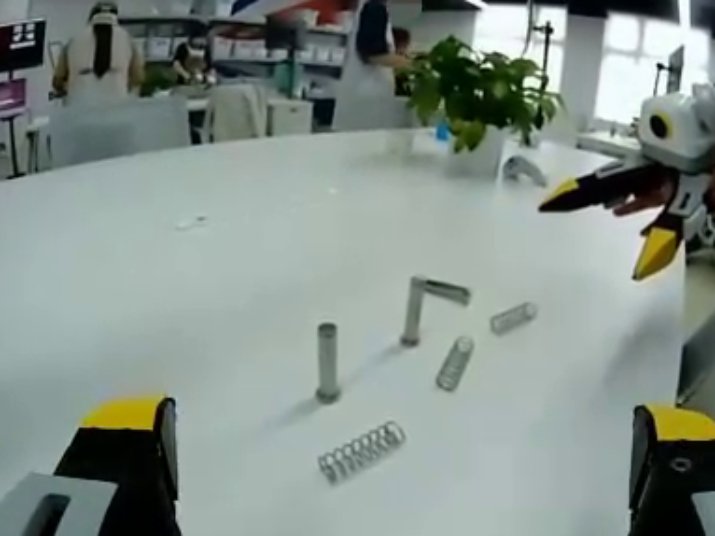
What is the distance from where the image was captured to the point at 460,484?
19.4 centimetres

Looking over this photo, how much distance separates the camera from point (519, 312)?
1.155 feet

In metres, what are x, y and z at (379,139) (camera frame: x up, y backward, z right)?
(0.448, -1.324, 0.072)

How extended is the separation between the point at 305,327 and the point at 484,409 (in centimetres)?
15.9

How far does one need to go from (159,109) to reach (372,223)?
0.938 m

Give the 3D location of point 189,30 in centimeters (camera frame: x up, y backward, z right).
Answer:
(280.9, -393.2, -220.5)

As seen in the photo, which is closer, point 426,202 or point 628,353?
point 628,353

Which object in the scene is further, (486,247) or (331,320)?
(486,247)

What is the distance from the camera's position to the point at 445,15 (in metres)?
4.840

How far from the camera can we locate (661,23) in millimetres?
2943

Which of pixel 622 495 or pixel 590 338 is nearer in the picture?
pixel 622 495

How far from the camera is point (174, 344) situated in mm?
292

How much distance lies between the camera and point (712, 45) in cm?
259.4

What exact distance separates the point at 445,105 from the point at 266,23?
3503 millimetres

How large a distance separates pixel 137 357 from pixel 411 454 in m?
0.214

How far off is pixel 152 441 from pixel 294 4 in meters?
5.695

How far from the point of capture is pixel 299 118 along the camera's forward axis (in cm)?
316.7

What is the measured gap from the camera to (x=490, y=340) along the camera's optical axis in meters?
0.320

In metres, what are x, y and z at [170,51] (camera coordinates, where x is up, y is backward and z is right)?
(2.517, -3.914, -2.393)

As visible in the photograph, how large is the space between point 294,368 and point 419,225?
344mm

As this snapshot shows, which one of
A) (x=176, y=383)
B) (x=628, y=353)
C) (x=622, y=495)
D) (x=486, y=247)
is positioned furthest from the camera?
(x=486, y=247)

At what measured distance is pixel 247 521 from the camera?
0.552 ft

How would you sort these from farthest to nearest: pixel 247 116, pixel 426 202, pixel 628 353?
1. pixel 247 116
2. pixel 426 202
3. pixel 628 353
